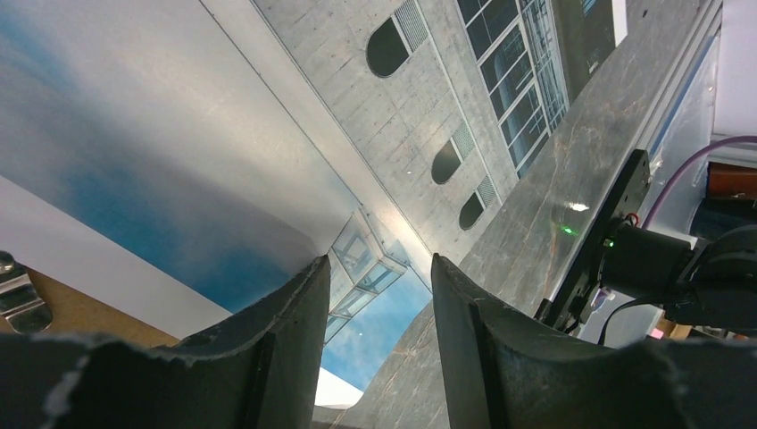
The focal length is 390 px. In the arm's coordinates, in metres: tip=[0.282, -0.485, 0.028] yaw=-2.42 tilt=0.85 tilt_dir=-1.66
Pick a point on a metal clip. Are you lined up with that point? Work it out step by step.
Metal clip: pixel (24, 310)
Where the gripper would land, going straight down: (355, 250)
Gap right in the image ~ -0.101 m
Gap up in the image ~ 0.013 m (measured in the arm's xy plane; from this camera angle, the point appears below the landing spot)
Image right, in the arm's axes = (cos(yaw), sin(yaw)) = (cos(-2.42), sin(-2.42)) = (-0.751, -0.661)
Image up, in the arm's axes = (-sin(yaw), cos(yaw)) = (0.661, -0.751)
Move = gap right * image right + gap up * image up = -0.101 * (-0.751, -0.661) + 0.013 * (0.661, -0.751) = (0.084, 0.057) m
Target = tip + move = (0.282, -0.485) + (0.084, 0.057) = (0.366, -0.428) m
Distance to move = sqrt(0.084**2 + 0.057**2) = 0.102 m
Lined up (within 0.02 m)? 0.102 >= 0.02, so no
